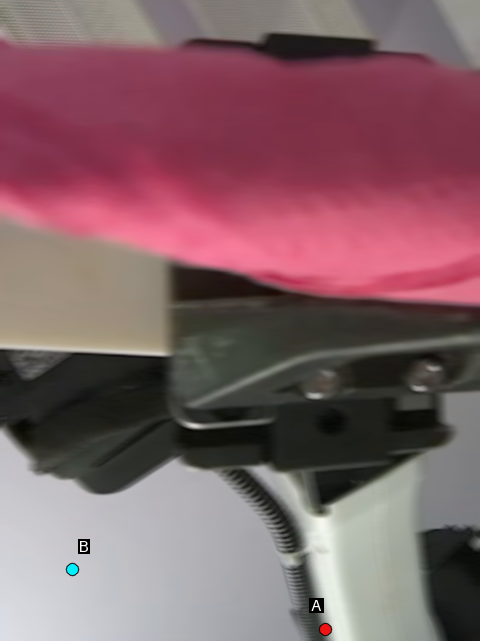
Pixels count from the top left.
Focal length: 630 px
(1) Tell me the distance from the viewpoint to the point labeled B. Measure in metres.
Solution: 0.704 m
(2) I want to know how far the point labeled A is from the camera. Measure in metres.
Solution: 0.386 m
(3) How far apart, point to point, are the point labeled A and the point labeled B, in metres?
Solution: 0.382 m
